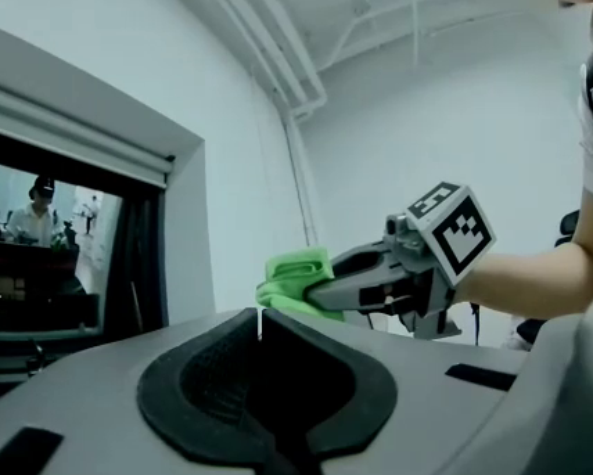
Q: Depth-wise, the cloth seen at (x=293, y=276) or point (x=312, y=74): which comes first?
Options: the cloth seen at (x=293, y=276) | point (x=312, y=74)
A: the cloth seen at (x=293, y=276)
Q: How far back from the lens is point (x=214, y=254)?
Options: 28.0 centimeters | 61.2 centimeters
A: 61.2 centimeters
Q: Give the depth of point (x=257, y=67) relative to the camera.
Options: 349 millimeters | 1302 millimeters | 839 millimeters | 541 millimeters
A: 1302 millimeters
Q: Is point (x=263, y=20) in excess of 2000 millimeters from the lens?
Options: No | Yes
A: No
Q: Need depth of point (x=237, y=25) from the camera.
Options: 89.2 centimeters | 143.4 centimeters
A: 89.2 centimeters
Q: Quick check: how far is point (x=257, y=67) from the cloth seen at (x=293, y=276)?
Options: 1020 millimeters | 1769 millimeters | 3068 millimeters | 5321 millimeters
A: 1769 millimeters
